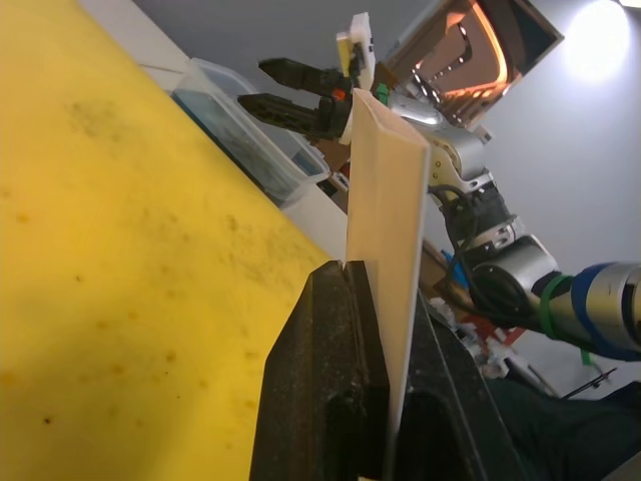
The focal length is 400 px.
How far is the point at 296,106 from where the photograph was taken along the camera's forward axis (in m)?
0.39

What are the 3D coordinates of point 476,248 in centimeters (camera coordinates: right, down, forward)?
(15.6, 0.6, 39.1)

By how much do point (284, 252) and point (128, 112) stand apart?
0.19m

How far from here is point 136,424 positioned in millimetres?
170

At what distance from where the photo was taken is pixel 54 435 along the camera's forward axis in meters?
0.15

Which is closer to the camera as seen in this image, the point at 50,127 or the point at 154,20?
the point at 50,127

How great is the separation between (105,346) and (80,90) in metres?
0.24

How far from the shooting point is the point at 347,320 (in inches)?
2.66

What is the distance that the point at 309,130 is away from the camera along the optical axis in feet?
1.31

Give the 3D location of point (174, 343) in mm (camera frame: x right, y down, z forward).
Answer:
(-78, 55, 215)

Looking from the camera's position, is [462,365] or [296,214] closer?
[462,365]

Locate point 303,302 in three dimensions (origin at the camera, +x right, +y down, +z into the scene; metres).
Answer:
(-0.003, 0.011, 0.075)

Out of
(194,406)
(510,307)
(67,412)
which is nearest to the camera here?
(67,412)

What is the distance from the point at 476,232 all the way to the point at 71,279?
33.9 centimetres

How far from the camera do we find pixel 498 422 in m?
0.06

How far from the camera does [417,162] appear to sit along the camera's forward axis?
2.11 inches

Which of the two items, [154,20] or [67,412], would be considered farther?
[154,20]

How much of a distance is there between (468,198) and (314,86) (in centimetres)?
19.4

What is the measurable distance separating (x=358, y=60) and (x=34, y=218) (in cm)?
30.7

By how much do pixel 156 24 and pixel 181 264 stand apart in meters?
0.62

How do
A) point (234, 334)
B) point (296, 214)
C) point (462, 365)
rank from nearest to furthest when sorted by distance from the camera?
1. point (462, 365)
2. point (234, 334)
3. point (296, 214)

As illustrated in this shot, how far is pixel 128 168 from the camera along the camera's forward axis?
29.3cm

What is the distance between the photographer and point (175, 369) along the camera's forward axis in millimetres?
204
